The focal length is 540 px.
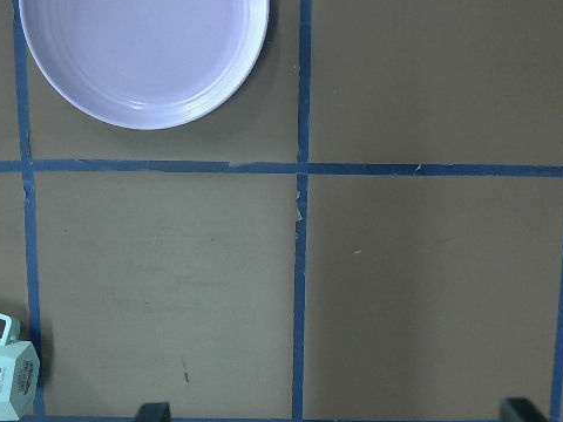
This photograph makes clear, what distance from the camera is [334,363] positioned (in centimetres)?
50.2

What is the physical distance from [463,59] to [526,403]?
383 mm

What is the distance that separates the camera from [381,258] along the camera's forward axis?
0.488 meters

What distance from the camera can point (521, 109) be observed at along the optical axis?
18.45 inches

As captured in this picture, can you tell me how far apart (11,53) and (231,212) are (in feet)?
0.763

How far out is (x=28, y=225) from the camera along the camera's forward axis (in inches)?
19.29

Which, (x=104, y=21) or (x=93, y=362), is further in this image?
(x=93, y=362)

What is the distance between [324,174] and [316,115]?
51mm

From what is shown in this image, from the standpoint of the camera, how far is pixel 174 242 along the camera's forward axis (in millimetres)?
490

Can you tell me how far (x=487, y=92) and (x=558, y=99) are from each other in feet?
0.205

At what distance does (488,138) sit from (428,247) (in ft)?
0.355

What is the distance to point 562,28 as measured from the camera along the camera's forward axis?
45.9 centimetres

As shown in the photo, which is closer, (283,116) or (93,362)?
(283,116)

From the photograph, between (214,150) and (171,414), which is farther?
(171,414)

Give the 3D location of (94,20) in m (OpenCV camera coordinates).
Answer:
(-0.157, -0.160, 0.462)

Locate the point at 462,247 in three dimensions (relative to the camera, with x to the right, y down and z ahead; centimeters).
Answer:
(16.3, 3.3, 48.5)

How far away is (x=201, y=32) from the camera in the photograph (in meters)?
0.462

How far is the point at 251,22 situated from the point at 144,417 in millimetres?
375

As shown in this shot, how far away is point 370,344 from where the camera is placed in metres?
0.499

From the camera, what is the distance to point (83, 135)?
1.572ft

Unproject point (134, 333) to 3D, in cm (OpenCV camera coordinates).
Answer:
(-13.5, 11.3, 50.1)
